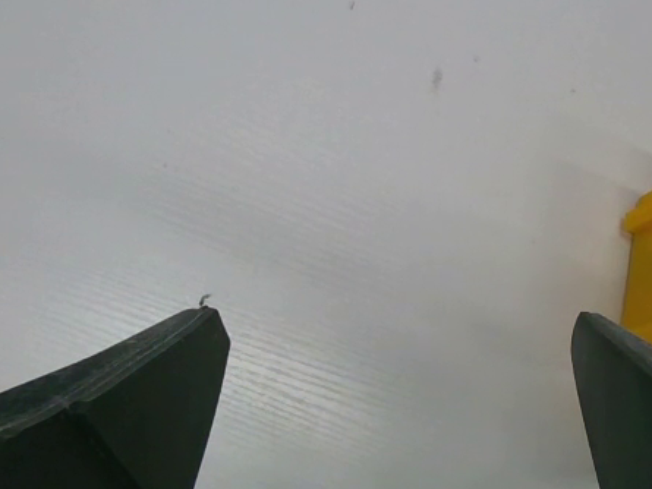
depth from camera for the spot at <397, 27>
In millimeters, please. 426 mm
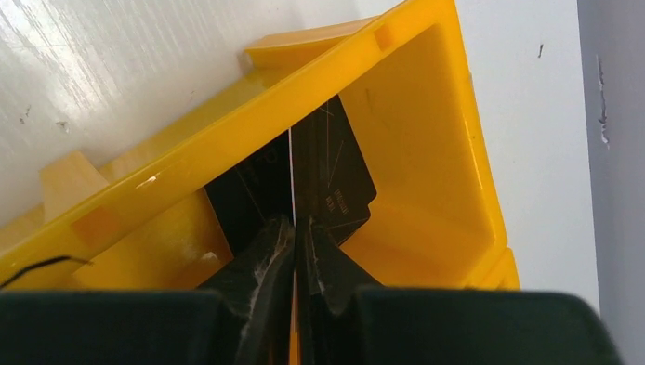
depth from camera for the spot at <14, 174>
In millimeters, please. 129 mm
